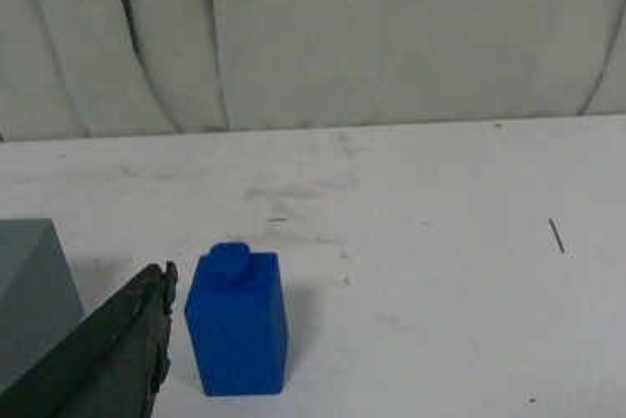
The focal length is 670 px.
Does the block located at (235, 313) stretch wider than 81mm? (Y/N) N
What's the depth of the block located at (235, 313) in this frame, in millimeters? About 345mm from the camera.
